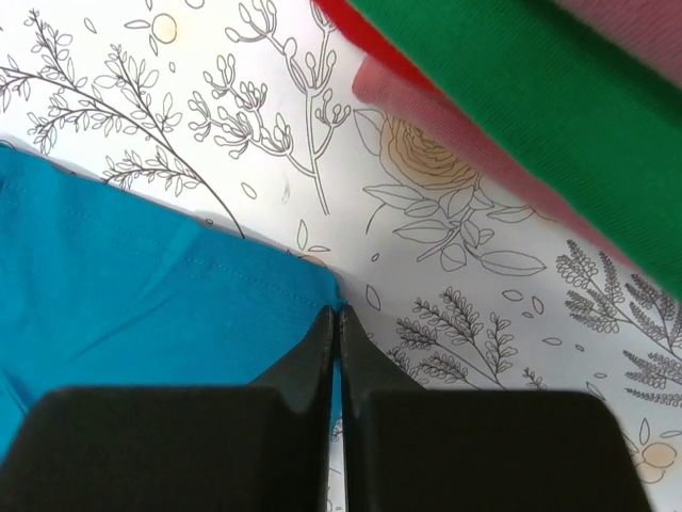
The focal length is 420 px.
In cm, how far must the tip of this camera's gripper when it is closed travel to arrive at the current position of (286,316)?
2.0

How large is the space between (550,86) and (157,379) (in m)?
0.17

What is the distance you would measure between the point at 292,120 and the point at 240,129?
0.02 m

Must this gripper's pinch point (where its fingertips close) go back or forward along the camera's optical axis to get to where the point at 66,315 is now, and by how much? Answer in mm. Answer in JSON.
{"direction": "forward", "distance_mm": 23}

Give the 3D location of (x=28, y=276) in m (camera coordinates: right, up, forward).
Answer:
(-0.129, -0.007, 0.171)

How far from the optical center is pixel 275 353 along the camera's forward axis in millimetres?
161

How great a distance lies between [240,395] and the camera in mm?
33

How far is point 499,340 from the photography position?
14.5 centimetres

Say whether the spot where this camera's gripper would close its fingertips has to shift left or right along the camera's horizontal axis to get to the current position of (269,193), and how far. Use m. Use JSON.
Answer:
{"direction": "left", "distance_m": 0.024}

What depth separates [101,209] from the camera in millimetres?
158

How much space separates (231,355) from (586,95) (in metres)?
0.14

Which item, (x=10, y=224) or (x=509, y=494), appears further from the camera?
(x=10, y=224)

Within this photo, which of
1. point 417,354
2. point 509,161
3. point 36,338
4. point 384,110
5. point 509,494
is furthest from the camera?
point 36,338

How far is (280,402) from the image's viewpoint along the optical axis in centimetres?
3.9

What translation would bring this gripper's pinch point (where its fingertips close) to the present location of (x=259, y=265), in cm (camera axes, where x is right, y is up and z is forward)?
(-2.8, 1.8, 0.3)

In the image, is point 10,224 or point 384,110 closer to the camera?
point 384,110

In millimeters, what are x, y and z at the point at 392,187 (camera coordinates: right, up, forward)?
(17, 24, 137)

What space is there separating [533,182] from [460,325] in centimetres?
5.7

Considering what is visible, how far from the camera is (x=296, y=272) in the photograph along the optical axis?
150 mm

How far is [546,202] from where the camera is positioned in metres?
0.12

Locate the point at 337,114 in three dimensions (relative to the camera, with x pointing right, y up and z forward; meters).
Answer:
(-0.001, 0.047, 0.134)

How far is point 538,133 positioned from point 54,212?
171 millimetres

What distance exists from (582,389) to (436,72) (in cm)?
12.4

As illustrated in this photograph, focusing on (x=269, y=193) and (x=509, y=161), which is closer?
(x=509, y=161)

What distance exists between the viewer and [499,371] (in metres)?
0.15

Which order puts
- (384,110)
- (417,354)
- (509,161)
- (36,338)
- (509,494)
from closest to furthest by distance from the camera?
(509,494) < (509,161) < (384,110) < (417,354) < (36,338)

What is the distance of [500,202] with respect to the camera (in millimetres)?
132
